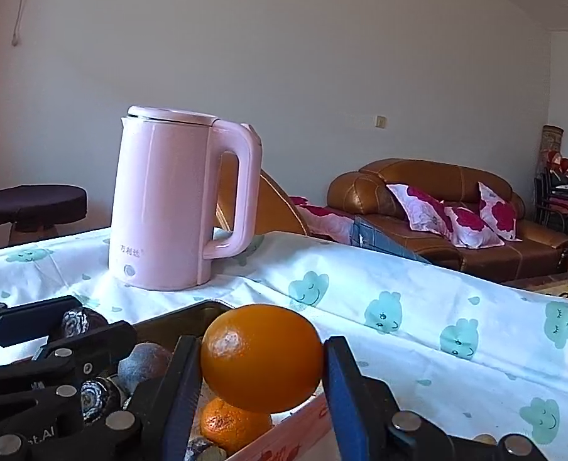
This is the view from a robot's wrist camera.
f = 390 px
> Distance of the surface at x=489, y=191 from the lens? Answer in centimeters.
The depth is 285.3 centimeters.
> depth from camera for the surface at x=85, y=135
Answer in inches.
It's 78.0 inches away.
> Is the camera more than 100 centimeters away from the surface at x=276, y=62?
Yes
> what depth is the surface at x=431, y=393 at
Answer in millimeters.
About 301 millimeters from the camera.
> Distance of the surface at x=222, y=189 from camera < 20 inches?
No
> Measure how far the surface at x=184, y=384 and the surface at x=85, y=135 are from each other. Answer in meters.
About 2.276 meters, straight-line.
